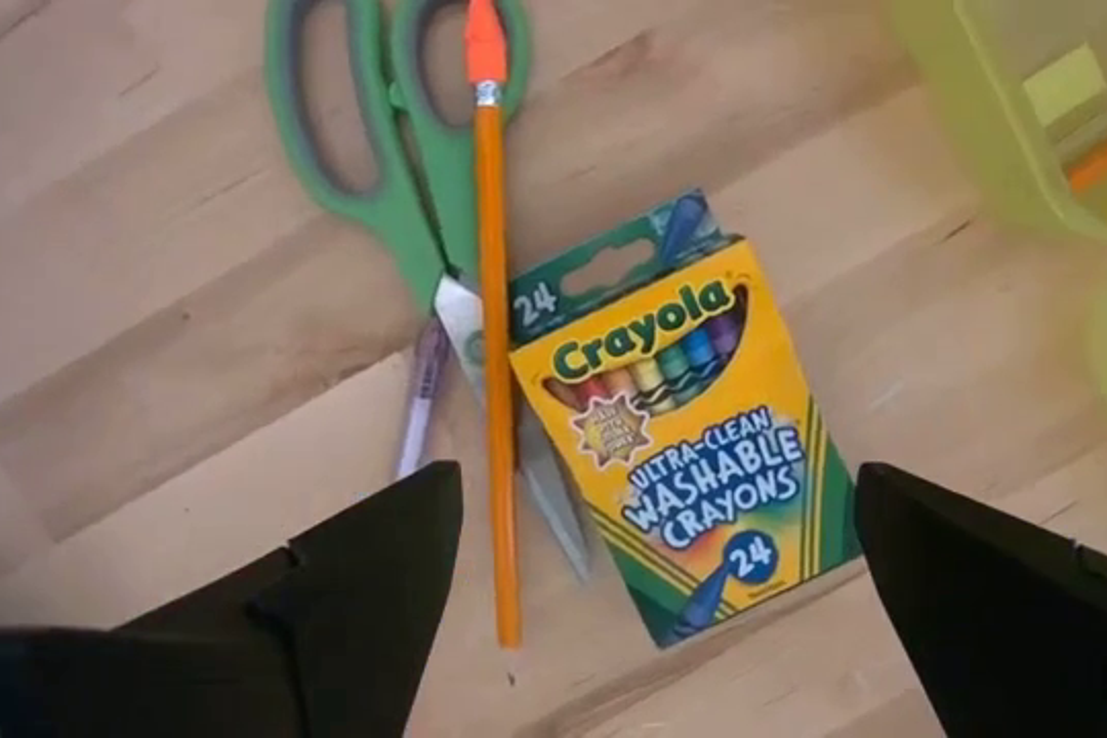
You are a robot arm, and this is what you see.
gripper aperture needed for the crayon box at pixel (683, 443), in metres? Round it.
roughly 0.07m
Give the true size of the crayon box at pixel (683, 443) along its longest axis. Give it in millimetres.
Somewhere around 122mm.
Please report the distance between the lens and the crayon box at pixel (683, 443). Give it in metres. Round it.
It's 0.19m away.
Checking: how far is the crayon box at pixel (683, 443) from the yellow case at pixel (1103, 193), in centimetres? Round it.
I get 16cm.
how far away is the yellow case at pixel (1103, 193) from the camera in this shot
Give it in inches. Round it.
8in.
